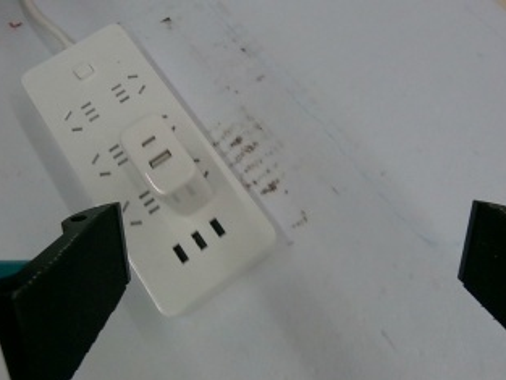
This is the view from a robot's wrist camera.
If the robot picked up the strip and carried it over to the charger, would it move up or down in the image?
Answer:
down
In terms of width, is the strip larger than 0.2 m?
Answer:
no
